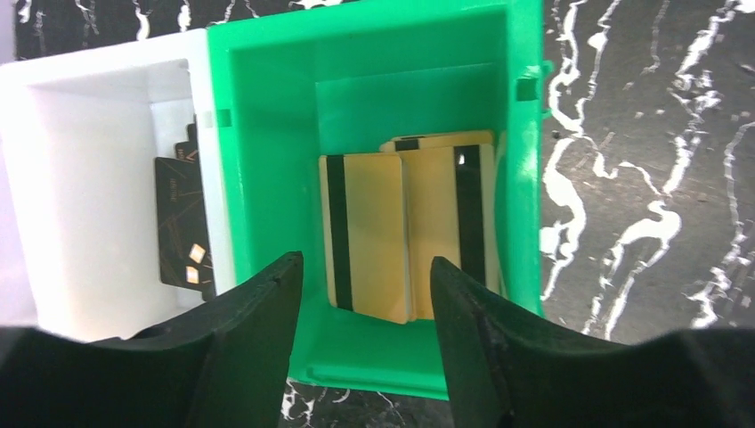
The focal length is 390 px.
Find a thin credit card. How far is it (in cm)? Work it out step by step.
Location: (360, 177)
Edge pixels: (360, 155), (370, 316)
Apparent span = √((370 − 360)² + (316 − 155)²) = 161 px
Physical span ≈ 8.7 cm
Depth = focal length × physical span ÷ apparent span = 390 × 8.7 ÷ 161 = 21.1 cm
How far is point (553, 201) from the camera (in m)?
0.192
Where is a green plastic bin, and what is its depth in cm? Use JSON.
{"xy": [345, 76], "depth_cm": 20.7}
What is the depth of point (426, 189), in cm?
19.3
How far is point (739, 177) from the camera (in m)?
0.168
